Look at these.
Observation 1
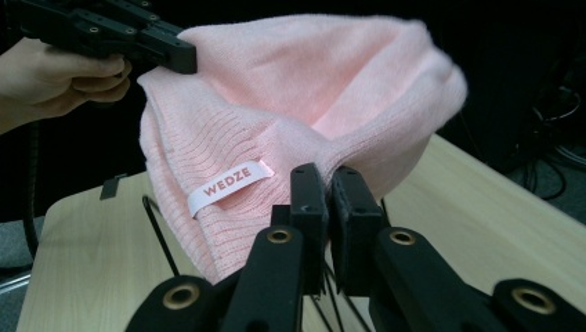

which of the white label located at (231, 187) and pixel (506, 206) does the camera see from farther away pixel (506, 206)
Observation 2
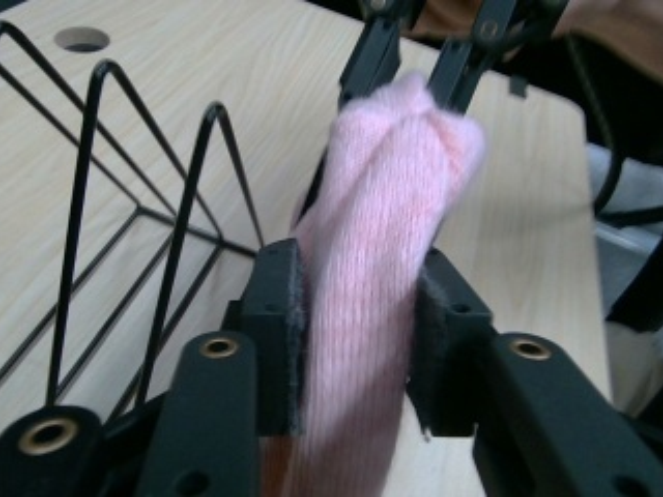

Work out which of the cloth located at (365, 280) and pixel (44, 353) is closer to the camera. cloth located at (365, 280)
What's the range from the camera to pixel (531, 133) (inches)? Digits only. 19.9
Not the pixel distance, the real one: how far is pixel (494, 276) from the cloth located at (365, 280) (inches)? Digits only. 11.4
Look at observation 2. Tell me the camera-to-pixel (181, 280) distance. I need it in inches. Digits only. 11.1
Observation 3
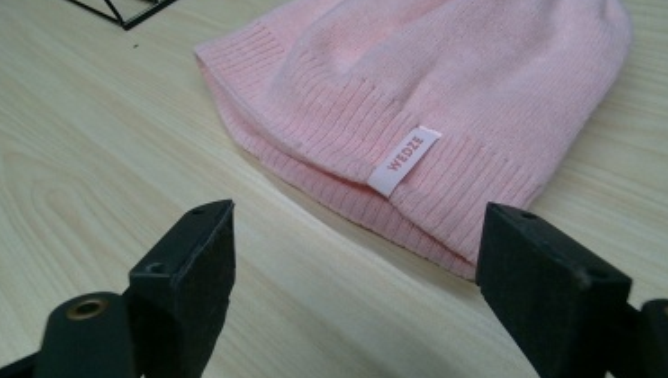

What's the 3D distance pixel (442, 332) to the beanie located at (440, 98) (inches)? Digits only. 3.7
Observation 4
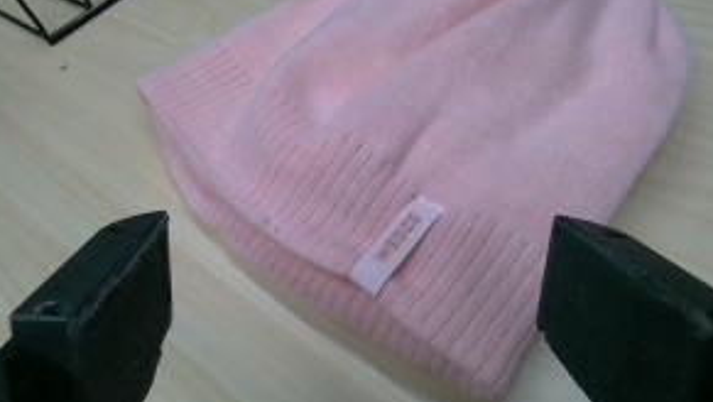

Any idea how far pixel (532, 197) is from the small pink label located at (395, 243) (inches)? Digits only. 1.8
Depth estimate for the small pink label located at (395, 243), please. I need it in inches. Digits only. 6.4
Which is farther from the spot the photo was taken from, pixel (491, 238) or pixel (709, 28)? pixel (709, 28)
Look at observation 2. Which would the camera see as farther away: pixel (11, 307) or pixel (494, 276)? pixel (494, 276)
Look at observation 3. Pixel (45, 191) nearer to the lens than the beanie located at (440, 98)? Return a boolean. false
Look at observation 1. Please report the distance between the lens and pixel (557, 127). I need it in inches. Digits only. 53.4
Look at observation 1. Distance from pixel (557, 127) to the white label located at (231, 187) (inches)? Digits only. 68.7
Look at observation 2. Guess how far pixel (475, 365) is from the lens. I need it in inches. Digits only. 3.0
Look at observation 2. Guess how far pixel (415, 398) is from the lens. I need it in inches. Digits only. 3.4
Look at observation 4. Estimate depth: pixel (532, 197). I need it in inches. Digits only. 6.8
